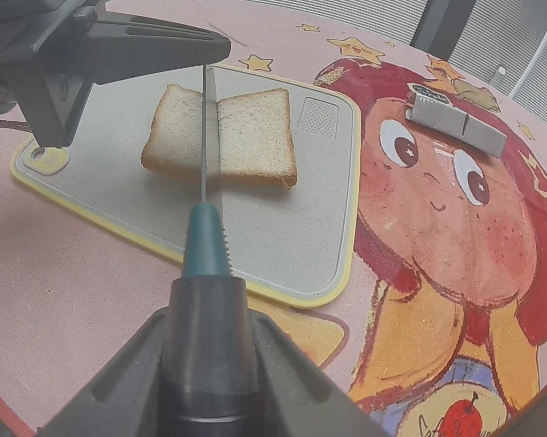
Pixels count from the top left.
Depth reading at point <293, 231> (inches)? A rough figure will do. 6
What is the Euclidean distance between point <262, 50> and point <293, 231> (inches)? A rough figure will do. 9
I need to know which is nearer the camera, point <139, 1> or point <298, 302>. point <298, 302>
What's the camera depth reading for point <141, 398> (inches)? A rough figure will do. 2
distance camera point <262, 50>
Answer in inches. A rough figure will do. 10
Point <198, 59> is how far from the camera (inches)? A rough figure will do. 4
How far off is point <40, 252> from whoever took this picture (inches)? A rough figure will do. 4
